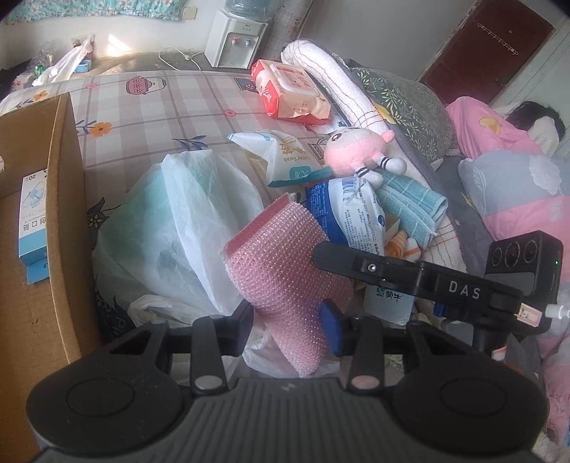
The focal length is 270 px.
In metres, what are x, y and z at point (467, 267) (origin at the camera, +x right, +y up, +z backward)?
(0.308, -0.041, -0.378)

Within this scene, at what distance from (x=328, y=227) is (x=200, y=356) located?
23.8 cm

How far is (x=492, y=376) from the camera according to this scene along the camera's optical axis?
50 millimetres

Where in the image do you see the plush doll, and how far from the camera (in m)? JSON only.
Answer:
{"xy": [356, 146], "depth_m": 0.353}

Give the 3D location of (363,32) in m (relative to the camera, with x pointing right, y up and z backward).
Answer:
(0.630, 1.750, -1.624)

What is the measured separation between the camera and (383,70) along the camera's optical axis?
82.86 inches

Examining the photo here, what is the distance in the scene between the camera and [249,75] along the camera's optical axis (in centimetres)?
50.4

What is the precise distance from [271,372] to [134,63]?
177.7 centimetres

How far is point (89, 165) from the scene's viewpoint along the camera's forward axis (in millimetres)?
264

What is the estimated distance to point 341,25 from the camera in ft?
5.00

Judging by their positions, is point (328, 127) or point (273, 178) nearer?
point (273, 178)

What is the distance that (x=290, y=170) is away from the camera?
1.061ft

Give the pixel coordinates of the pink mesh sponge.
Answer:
(285,264)

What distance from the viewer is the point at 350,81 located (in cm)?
43.9

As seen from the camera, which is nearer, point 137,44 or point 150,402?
point 150,402

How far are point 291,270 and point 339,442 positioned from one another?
0.11 m

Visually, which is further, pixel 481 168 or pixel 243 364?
pixel 481 168

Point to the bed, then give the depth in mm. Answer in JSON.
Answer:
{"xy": [150, 107], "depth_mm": 350}

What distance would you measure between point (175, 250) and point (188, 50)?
6.144ft

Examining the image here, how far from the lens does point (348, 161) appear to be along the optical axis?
359 millimetres
